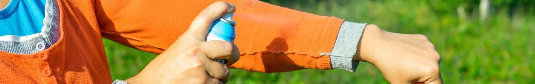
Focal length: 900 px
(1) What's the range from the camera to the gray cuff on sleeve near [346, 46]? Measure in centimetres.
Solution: Somewhere near 125.6 centimetres.
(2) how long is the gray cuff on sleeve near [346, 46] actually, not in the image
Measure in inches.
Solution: It's 2.7 inches long.
